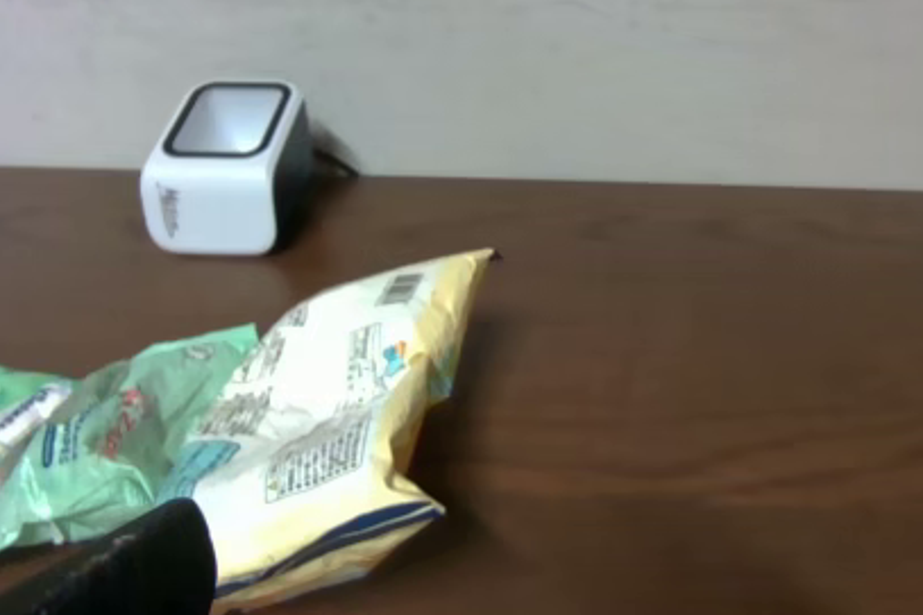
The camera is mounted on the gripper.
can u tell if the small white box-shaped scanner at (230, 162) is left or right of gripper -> left
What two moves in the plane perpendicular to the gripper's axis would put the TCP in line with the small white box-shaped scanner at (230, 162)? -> 22.0 cm to the left and 4.8 cm down
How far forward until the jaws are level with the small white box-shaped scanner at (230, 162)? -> approx. 38.9 cm
